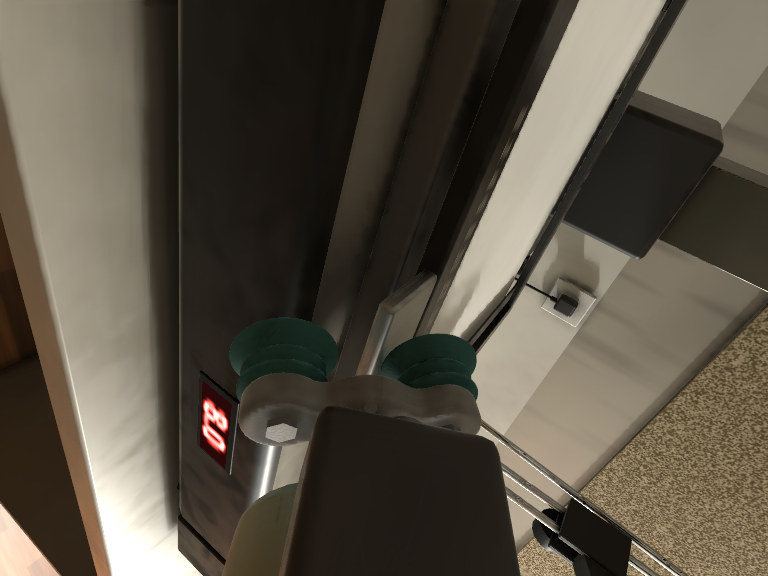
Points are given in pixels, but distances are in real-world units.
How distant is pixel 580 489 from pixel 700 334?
20.32 inches

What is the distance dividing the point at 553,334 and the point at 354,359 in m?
0.922

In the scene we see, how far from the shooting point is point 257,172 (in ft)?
0.429

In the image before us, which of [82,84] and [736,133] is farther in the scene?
[736,133]

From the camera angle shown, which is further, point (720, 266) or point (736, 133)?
point (736, 133)

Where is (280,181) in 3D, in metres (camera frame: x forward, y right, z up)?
(0.127, -0.029, 0.030)

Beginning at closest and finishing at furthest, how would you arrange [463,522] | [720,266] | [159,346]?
[463,522]
[159,346]
[720,266]

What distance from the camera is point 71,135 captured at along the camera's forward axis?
0.421 ft

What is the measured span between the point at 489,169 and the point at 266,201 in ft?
0.217

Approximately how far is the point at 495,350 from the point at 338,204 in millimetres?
1049

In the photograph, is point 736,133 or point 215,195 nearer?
point 215,195

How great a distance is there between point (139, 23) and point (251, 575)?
0.462 ft

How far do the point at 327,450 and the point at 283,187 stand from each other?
3.22 inches

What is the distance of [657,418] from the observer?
3.135ft

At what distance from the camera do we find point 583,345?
99.4 cm

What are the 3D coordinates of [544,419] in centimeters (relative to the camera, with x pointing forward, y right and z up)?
(112.5, 39.7, -32.5)

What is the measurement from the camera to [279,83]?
0.374ft

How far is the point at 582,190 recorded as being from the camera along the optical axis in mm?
507

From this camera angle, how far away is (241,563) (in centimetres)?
8.3

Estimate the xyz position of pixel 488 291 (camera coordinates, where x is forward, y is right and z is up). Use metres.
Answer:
(0.389, 0.090, -0.003)

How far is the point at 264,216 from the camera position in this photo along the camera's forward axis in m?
0.136

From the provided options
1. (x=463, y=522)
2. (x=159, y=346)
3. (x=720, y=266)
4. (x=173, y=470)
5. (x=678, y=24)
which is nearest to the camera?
(x=463, y=522)

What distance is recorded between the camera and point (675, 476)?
3.229 ft
